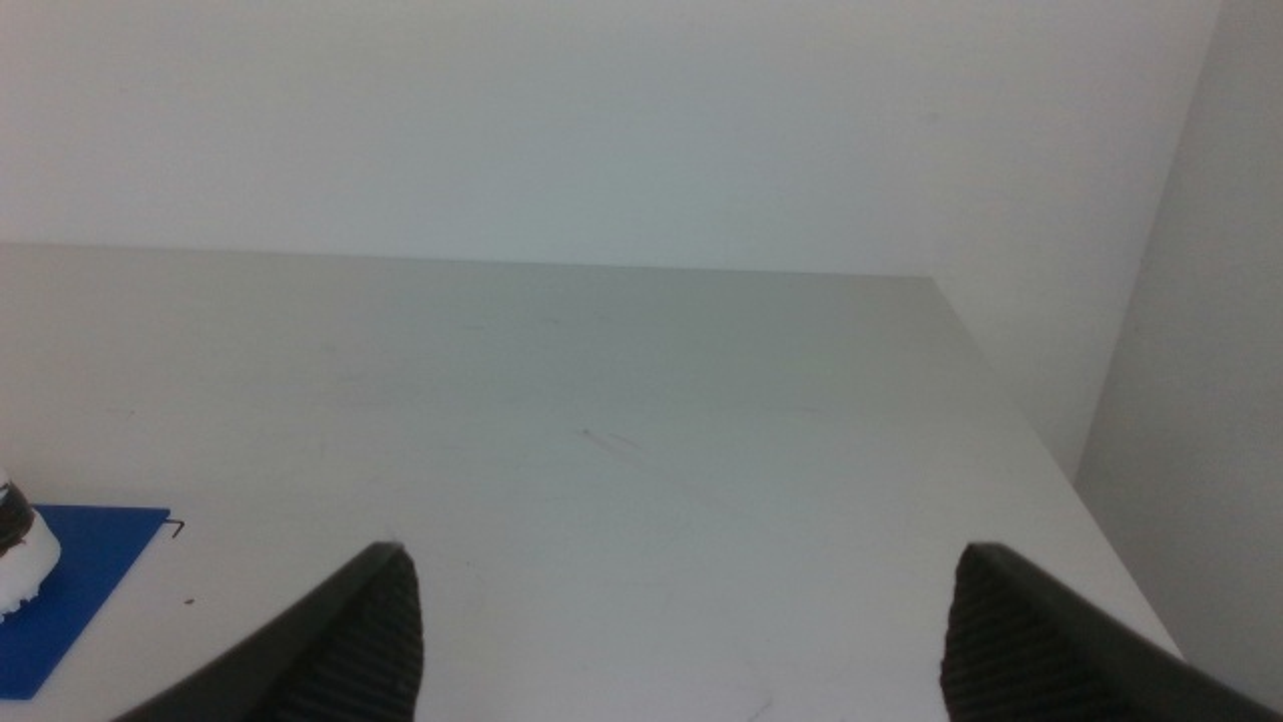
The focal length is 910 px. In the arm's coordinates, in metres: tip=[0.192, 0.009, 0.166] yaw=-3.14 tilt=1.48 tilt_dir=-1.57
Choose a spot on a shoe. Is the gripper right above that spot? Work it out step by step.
Shoe: at (29, 544)
Going straight down, the gripper lands: below the image
Error right in the image ≈ -0.227 m
Error up in the image ≈ 0.178 m
Image right, in the arm's axes = (cos(yaw), sin(yaw)) = (cos(-3.14), sin(-3.14)) = (-1.000, -0.002)
Image up, in the arm's axes = (-sin(yaw), cos(yaw)) = (0.002, -1.000)
Move = error right * image right + error up * image up = -0.227 * (-1.000, -0.002) + 0.178 * (0.002, -1.000) = (0.227, -0.178) m
New position = tip + move = (0.192, 0.009) + (0.227, -0.178) = (0.419, -0.169) m
Distance to move = sqrt(0.227^2 + (-0.178)^2) = 0.288 m
Lined up (within 0.02 m)? 0.288 >= 0.02, so no
